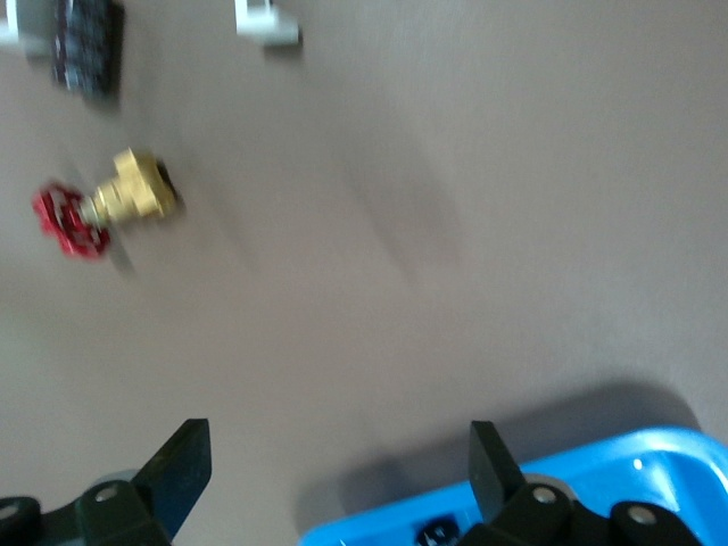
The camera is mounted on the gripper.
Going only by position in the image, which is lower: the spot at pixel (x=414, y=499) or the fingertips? The spot at pixel (x=414, y=499).
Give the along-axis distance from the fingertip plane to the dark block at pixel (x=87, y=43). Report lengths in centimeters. 11.3 centimeters.
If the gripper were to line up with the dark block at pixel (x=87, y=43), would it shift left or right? Left.
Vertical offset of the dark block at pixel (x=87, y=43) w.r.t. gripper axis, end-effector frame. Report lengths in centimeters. 19.2 centimeters up.
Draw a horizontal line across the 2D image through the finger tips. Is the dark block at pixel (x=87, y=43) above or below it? Above.
